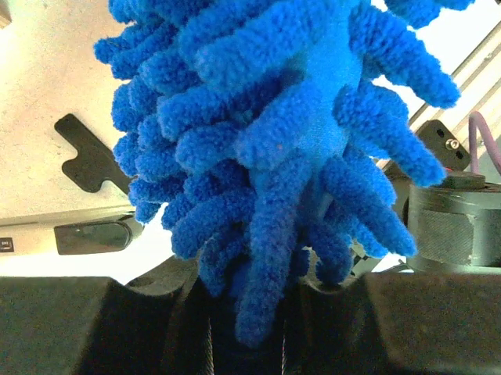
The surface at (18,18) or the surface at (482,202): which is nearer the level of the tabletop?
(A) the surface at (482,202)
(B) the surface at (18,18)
(B)

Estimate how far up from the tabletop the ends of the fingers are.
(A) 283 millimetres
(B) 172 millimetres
(B)

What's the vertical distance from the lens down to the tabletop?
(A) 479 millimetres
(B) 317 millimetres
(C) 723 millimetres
(B)

